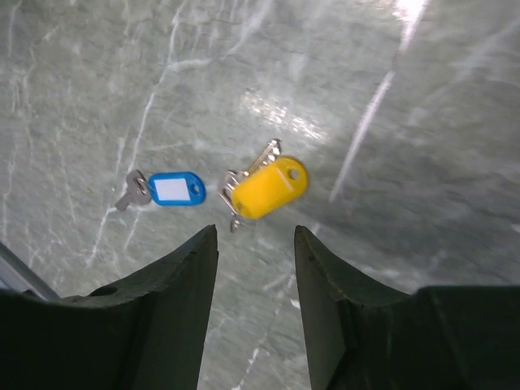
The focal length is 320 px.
Query: hey which is further back, the blue-tagged key seen at <179, 188> or the yellow tag seen at <279, 183>
Reply in plain English.
Result: Comparing the yellow tag seen at <279, 183> and the blue-tagged key seen at <179, 188>, the more distant object is the blue-tagged key.
Query: Quick one: depth of the silver key seen at <138, 192>? Reply in plain English.
Result: In this image, the depth of the silver key seen at <138, 192> is roughly 0.230 m.
Query: distance from the yellow tag seen at <279, 183> to the silver key seen at <138, 192>? Reply in plain English.
Result: The 3D distance between the yellow tag seen at <279, 183> and the silver key seen at <138, 192> comes to 0.121 m.
Query: What's the actual width across the yellow tag seen at <279, 183>? Reply in plain English.
Result: To fit around the yellow tag seen at <279, 183>, the fingers should spread 0.022 m.
